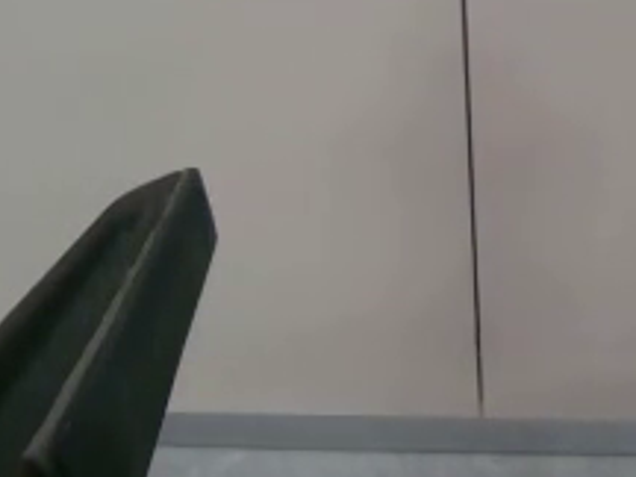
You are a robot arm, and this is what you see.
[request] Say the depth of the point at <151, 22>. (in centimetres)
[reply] approximately 62.2 cm
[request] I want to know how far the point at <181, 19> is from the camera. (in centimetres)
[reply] approximately 61.8 cm
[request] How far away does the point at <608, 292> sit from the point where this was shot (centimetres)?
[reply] approximately 69.3 cm
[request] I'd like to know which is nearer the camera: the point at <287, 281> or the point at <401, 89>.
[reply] the point at <401, 89>
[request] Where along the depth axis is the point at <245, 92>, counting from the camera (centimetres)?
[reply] approximately 64.1 cm
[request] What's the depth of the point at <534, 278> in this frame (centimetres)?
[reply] approximately 69.5 cm
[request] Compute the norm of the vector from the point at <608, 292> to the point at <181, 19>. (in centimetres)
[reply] approximately 35.4 cm
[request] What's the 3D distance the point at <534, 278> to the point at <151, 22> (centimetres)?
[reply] approximately 31.5 cm
